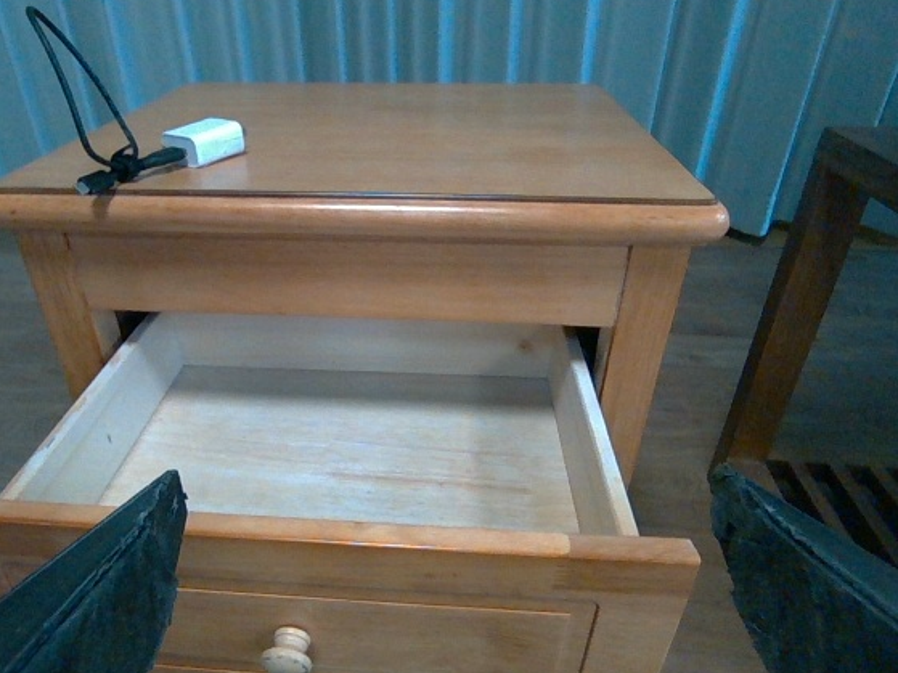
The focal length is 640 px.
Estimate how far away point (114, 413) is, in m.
0.46
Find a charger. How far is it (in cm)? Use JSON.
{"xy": [204, 142], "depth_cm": 44.7}
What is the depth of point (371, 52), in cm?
145.3
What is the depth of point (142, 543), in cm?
8.5
